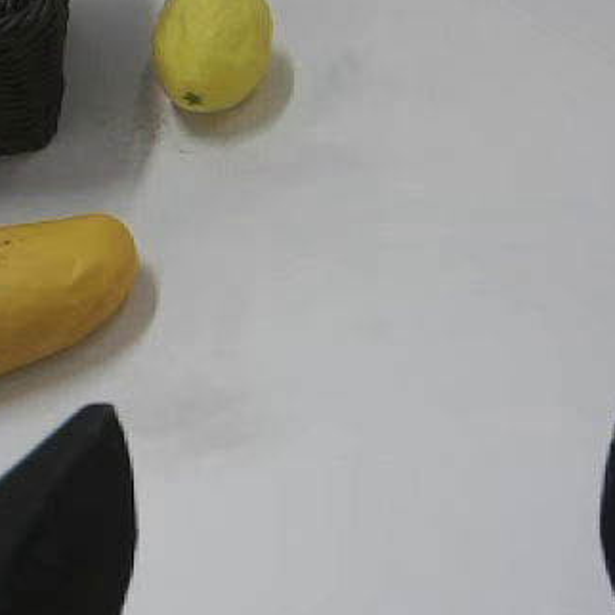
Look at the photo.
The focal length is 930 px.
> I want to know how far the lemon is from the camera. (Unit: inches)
Close to 18.2 inches.
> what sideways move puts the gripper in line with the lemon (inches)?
From here, 2.9 inches left.
